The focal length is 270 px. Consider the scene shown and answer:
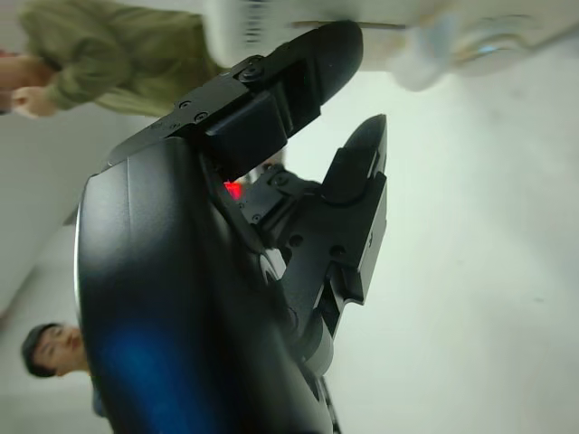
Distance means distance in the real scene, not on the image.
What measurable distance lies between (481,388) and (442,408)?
0.210 ft

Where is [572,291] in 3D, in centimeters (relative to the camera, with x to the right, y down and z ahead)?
(14.8, 4.2, 13.2)

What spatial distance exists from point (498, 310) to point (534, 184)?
8.5cm

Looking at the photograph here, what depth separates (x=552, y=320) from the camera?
143mm

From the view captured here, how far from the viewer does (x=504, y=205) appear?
16.4cm

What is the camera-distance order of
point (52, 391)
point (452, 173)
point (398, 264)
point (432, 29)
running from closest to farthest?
point (432, 29) → point (452, 173) → point (398, 264) → point (52, 391)

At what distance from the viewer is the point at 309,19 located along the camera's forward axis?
9.6 centimetres

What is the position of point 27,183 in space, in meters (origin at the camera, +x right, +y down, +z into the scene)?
(-2.311, -0.235, 2.398)

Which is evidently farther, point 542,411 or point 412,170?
point 412,170

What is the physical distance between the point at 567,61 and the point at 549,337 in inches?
5.73

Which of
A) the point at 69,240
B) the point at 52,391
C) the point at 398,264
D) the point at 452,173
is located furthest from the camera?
the point at 69,240

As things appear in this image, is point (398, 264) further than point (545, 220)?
Yes

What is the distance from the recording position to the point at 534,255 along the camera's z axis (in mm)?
150

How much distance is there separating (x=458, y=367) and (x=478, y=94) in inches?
8.15

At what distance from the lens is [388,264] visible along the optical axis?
299 mm

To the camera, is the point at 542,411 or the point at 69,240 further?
the point at 69,240

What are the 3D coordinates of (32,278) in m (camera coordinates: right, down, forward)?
(-2.397, 0.653, 2.530)

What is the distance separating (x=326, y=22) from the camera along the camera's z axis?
0.314ft

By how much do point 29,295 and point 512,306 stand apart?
3.449 meters

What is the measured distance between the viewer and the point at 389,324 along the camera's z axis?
0.316 metres

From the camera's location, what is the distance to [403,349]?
0.294m

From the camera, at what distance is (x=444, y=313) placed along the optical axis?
225mm

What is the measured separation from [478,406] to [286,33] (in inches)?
10.88
